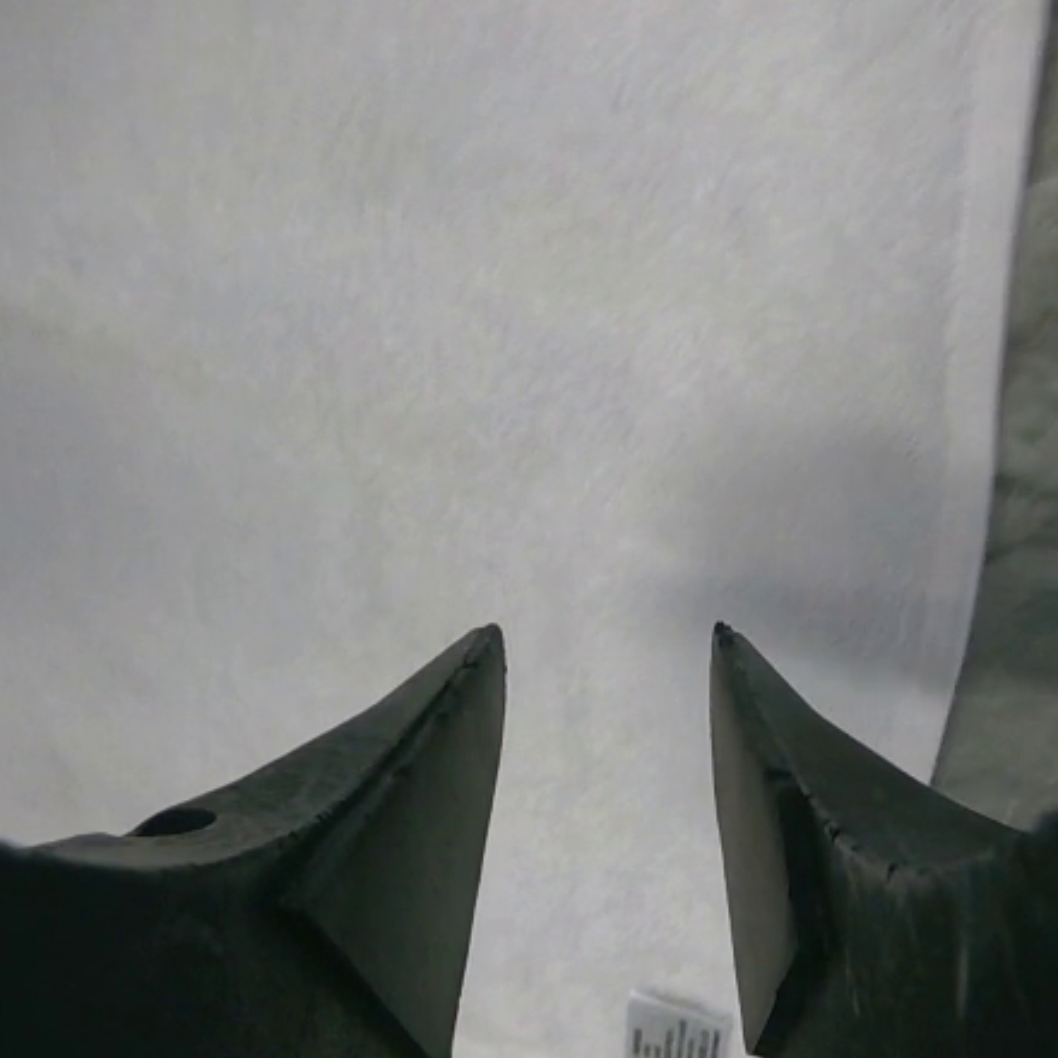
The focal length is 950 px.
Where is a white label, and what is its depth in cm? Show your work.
Position in the image: (674, 1051)
Endpoints: (629, 1037), (726, 1057)
Size in the image = √((726 − 629)² + (1057 − 1037)²) = 99 px
Actual size ≈ 2.5 cm
Depth = focal length × actual size ÷ size in the image = 950 × 2.5 ÷ 99 = 24.0 cm
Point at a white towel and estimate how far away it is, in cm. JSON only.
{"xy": [321, 318], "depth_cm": 18.6}
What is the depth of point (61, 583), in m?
0.235
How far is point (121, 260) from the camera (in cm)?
19.4
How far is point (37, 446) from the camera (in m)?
0.220
